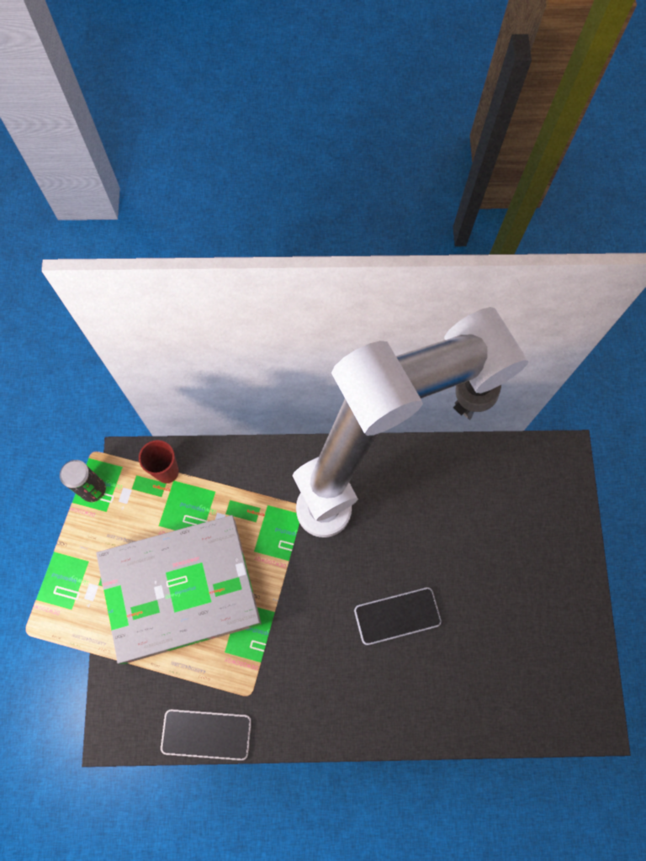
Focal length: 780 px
Not the length, the width: how wide is the phone at (397, 615)? Roughly is fine. Say it as you would aloud. -> Seven centimetres
Not the pixel distance, the real one: how far is the can at (82, 481) from the phone at (397, 615)? Roughly is fine. Say it as you would aloud. -> Sixty-four centimetres
What does the can measure across? Roughly is fine. Say it as you would aloud. -> Five centimetres
The cup: how wide? Roughly is fine. Say it as you would aloud. -> Nine centimetres
If I'm looking through this camera, how far away is the can? Roughly is fine. Say it as you would aloud. -> One hundred forty-three centimetres
